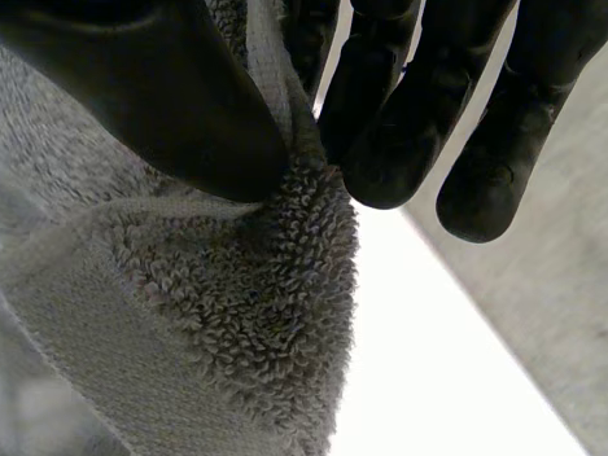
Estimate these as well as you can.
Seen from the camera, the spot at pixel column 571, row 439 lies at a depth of 60 cm.
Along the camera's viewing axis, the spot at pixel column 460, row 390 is 54 cm out.
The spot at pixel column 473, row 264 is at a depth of 66 cm.
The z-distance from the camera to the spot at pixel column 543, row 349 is 62 cm.
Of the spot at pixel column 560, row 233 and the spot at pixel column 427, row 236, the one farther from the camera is the spot at pixel column 427, row 236.
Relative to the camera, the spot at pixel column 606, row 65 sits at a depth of 54 cm.
